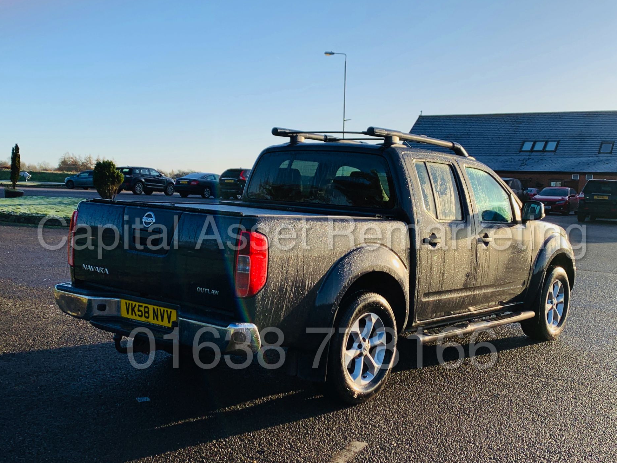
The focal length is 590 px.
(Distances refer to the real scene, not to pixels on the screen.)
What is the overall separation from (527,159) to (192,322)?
51552 millimetres

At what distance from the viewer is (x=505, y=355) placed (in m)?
5.71

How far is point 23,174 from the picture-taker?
169 feet

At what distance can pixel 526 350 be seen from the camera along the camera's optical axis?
19.5 ft

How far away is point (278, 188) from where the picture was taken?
5.42 meters

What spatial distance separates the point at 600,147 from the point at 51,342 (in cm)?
5188

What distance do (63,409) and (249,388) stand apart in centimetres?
132

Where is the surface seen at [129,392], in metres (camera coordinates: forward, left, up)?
(4.28, 1.29, -1.16)

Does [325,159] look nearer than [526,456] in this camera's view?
No

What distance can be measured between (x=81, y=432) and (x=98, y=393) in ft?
2.19

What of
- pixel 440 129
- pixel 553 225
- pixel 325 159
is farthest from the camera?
pixel 440 129

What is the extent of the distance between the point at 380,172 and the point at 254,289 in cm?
183

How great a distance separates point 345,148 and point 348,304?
1536 mm

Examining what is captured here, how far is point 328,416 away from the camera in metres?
4.04

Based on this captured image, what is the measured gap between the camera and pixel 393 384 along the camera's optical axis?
187 inches

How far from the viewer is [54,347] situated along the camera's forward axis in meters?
5.23

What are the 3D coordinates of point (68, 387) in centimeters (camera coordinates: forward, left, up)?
(432, 175, -113)

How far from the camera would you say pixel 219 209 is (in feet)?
13.5

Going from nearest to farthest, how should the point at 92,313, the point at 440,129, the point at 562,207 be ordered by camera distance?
the point at 92,313 < the point at 562,207 < the point at 440,129

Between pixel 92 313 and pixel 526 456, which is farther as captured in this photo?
pixel 92 313

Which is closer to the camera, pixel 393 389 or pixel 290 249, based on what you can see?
pixel 290 249

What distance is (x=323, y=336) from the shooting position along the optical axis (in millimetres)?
3964

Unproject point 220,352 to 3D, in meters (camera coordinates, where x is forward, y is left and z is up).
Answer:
(3.53, 0.52, -0.72)
